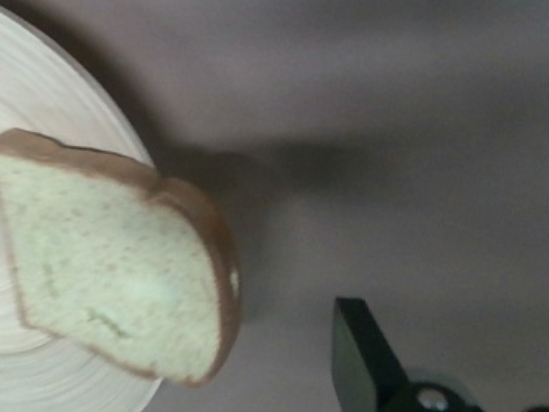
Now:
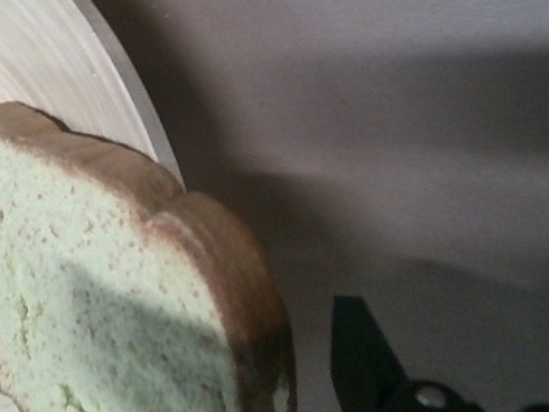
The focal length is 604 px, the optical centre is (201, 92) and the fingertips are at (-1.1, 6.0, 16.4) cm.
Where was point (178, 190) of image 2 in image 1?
[158, 177]
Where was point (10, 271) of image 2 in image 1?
[33, 244]
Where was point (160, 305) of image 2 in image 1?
[162, 243]
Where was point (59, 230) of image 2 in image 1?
[81, 211]
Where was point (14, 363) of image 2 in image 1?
[42, 304]
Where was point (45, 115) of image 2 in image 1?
[43, 137]
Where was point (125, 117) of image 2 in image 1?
[113, 135]
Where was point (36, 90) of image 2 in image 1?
[33, 120]
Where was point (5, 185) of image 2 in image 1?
[27, 188]
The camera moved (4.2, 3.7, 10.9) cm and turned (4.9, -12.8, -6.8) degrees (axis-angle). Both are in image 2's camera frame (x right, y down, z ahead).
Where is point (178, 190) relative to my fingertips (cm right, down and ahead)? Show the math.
Match in image 1: (158, 177)
Lens distortion: small
Corrected for the turn = (158, 177) rotated by (-4.9, 12.8, 6.8) degrees = (281, 234)
Parallax in x = 281 - 178 = 103 px
Pixels from centre = 281 - 201 = 80 px
Depth = (focal length × move right - pixels from centre × move ahead) / parallax = (604 × 4.2 - 80 × 10.9) / 103 = (2536.8 - 872) / 103 = 1664.8 / 103 = 16.2 cm
Right of the camera = (x - centre x) × depth / focal length = (178 - 201) × 16.2 / 604 = -0.6 cm
Down from the camera = (y - centre y) × depth / focal length = (190 - 92) × 16.2 / 604 = 2.6 cm
Offset = (right, down, depth) - fingertips = (-0.6, 2.6, 16.2) - (-1.1, 6.0, 16.4) = (0.5, -3.4, -0.2) cm
Between the fingers? no
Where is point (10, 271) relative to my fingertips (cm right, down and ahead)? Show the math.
Match in image 1: (33, 244)
Lens distortion: small
Corrected for the turn = (33, 244) rotated by (-4.9, 12.8, 6.8) degrees = (150, 280)
Parallax in x = 150 - 10 = 140 px
Pixels from centre = 150 - 201 = -51 px
Depth = (focal length × move right - pixels from centre × move ahead) / parallax = (604 × 4.2 - (-51) × 10.9) / 140 = (2536.8 - (-555.9)) / 140 = 3092.7 / 140 = 22.1 cm
Right of the camera = (x - centre x) × depth / focal length = (10 - 201) × 22.1 / 604 = -7.0 cm
Down from the camera = (y - centre y) × depth / focal length = (271 - 92) × 22.1 / 604 = 6.5 cm
Offset = (right, down, depth) - fingertips = (-7.0, 6.5, 22.1) - (-1.1, 6.0, 16.4) = (-5.9, 0.5, 5.7) cm
Between the fingers? no
